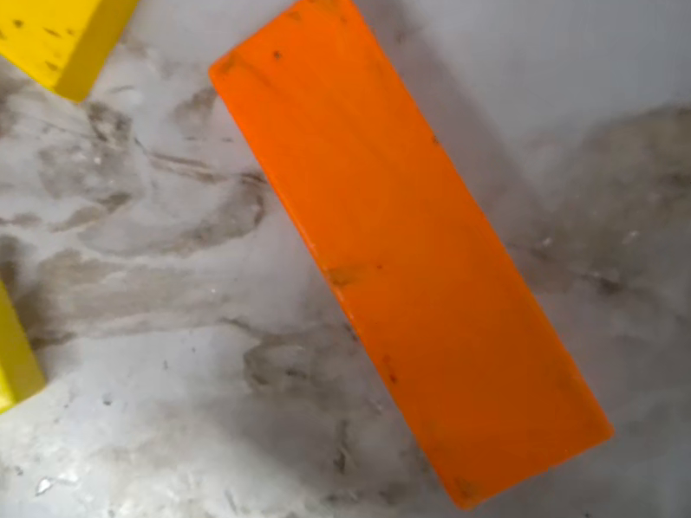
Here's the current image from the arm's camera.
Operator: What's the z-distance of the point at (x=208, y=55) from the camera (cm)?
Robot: 12.1
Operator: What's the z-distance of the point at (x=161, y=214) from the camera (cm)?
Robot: 12.3
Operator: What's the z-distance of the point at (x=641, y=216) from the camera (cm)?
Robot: 12.3
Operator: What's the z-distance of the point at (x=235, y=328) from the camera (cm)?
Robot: 12.4
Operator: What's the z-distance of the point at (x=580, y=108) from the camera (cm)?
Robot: 12.2
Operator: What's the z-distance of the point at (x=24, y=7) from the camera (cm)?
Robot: 10.7
